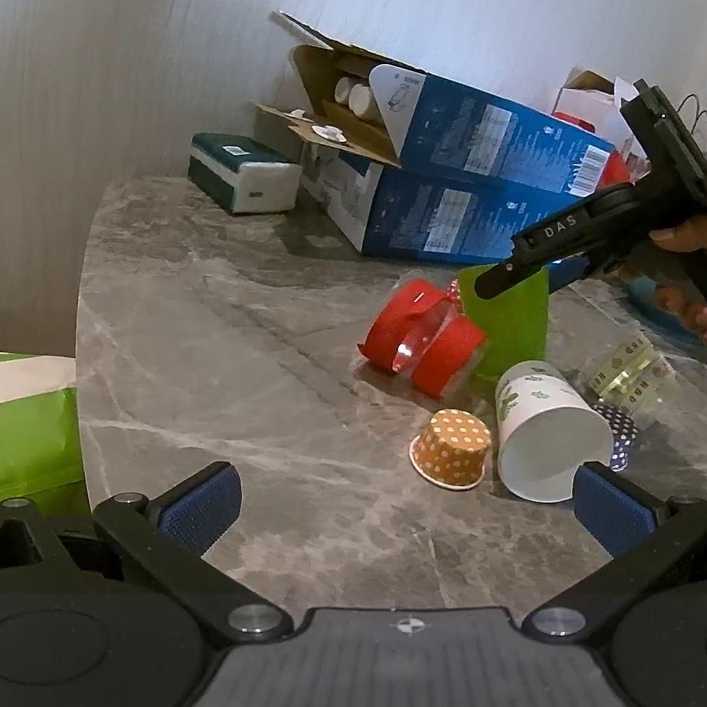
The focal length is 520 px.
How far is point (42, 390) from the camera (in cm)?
34.4
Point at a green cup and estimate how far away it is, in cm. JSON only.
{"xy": [514, 318], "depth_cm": 35.3}
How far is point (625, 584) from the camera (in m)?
0.065
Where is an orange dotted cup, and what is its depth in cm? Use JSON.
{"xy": [449, 452], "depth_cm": 28.8}
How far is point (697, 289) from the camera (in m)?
0.304
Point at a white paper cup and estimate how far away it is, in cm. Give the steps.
Pixel: (549, 430)
Edge pixels: (499, 475), (579, 396)
Size in the image = √((579 − 499)² + (475 − 396)²) = 112 px
Physical size ≈ 6.6 cm
Distance = focal length × physical size ÷ size in the image = 520 × 6.6 ÷ 112 = 30.6 cm
